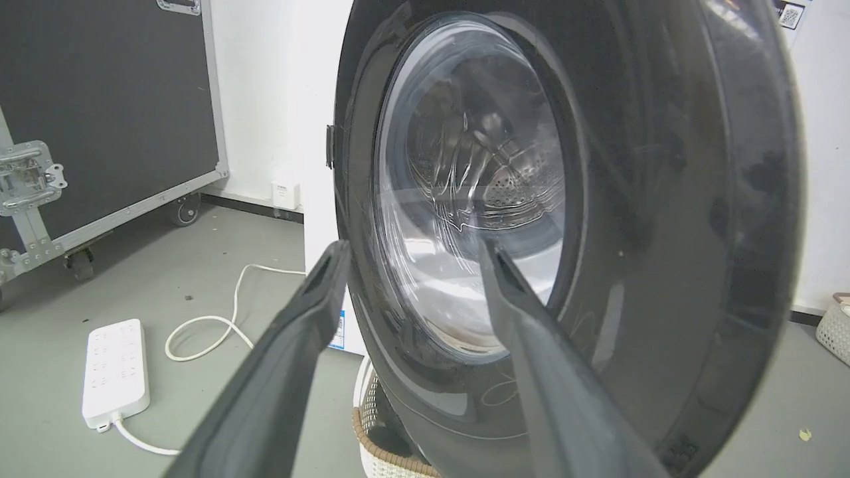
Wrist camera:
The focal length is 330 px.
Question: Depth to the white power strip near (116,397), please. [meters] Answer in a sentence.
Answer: In camera coordinates, the white power strip near (116,397) has a depth of 0.545 meters.

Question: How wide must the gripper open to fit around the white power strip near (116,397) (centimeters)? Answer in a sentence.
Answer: The width of the white power strip near (116,397) is 10.9 centimeters.

